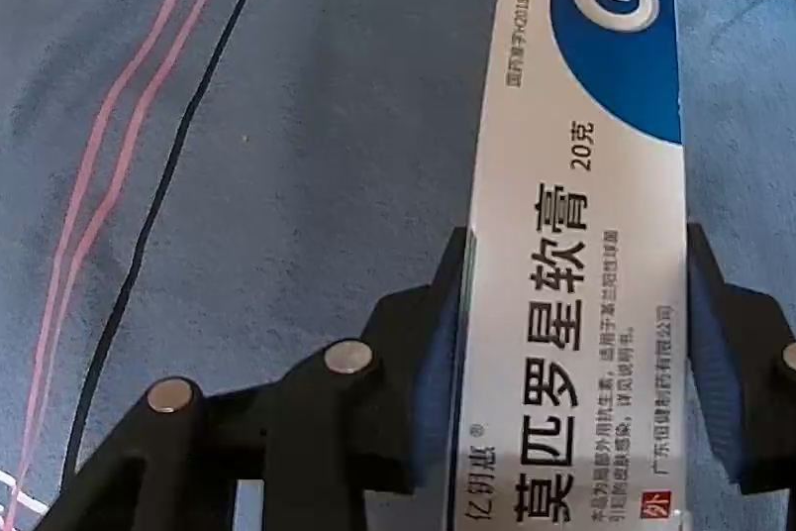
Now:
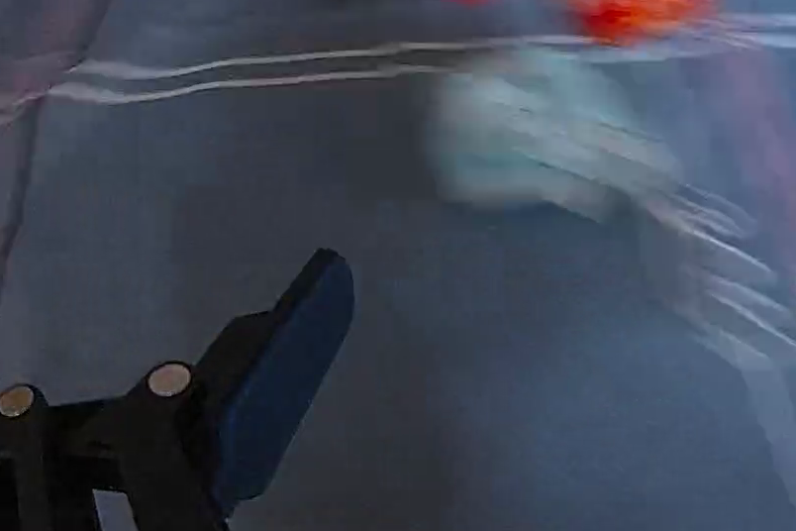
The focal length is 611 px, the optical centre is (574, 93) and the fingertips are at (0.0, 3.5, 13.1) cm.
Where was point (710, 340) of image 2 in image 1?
out of view
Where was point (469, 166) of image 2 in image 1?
out of view
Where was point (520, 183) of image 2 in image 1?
out of view
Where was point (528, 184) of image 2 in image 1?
out of view
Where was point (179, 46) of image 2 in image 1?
out of view
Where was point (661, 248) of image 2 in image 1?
out of view
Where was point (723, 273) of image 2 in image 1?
out of view
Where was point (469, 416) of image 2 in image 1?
[739, 155]
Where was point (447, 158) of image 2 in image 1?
out of view
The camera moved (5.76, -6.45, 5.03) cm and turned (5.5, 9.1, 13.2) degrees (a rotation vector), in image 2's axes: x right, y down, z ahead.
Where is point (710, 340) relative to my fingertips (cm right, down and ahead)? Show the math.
Match in image 1: out of view, so can't triangulate
Depth ≈ 17.9 cm
Right of the camera ≈ 4.3 cm
Down from the camera ≈ 7.8 cm
From the fingertips = (right, down, depth) - fingertips = (4.3, 7.8, 17.9) - (0.0, 3.5, 13.1) = (4.3, 4.3, 4.8) cm
Between the fingers? no
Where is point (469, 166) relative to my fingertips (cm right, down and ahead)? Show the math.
Match in image 1: out of view, so can't triangulate
Depth ≈ 19.8 cm
Right of the camera = (x - centre x) · depth / focal length = (469 - 574) · 19.8 / 611 = -3.4 cm
Down from the camera = (y - centre y) · depth / focal length = (166 - 93) · 19.8 / 611 = 2.4 cm
From the fingertips = (right, down, depth) - fingertips = (-3.4, 2.4, 19.8) - (0.0, 3.5, 13.1) = (-3.4, -1.1, 6.7) cm
Between the fingers? no
